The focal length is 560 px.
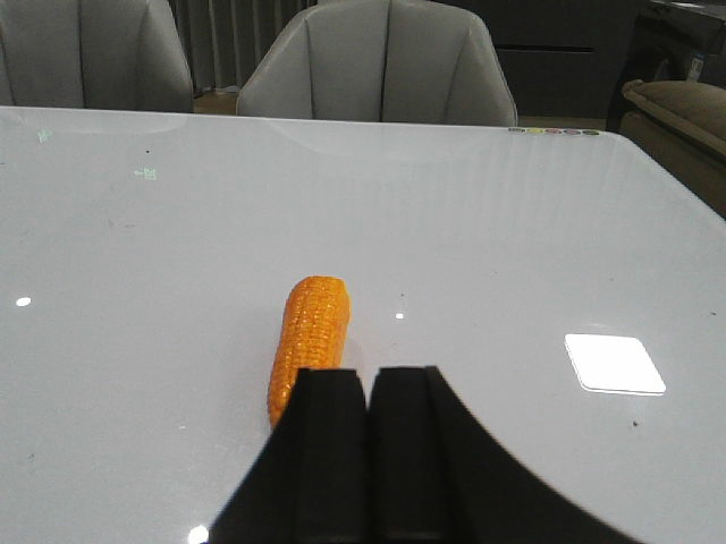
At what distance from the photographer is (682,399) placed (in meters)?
0.359

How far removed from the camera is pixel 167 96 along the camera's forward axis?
1.063 metres

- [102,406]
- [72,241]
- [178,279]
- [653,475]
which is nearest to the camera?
[653,475]

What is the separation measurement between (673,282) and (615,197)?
18.6cm

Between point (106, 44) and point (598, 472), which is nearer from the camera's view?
point (598, 472)

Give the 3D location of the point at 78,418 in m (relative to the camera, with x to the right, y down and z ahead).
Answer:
(-0.163, 0.093, 0.328)

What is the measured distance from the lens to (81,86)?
1.160 metres

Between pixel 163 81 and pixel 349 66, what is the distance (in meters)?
0.354

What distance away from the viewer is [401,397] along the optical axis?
4.12 inches

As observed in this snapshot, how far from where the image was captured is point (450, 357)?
1.268ft

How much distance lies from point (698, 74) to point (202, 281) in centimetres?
171.6

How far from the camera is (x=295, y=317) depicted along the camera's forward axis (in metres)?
0.353

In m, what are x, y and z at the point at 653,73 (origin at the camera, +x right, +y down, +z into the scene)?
(0.982, -0.620, 1.880)

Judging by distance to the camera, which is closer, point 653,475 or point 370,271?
point 653,475

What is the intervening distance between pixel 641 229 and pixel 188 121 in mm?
635

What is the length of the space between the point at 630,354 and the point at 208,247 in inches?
14.06

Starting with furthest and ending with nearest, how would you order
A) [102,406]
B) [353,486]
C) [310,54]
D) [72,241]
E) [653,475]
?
[310,54]
[72,241]
[102,406]
[653,475]
[353,486]

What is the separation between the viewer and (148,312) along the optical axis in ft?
1.381

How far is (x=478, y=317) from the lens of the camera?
42.9 centimetres

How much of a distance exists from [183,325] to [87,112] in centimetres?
60.7

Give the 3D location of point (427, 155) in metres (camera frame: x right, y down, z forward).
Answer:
(0.091, -0.139, 0.753)

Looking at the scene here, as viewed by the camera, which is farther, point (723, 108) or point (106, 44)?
point (723, 108)

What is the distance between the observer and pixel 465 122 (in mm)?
954
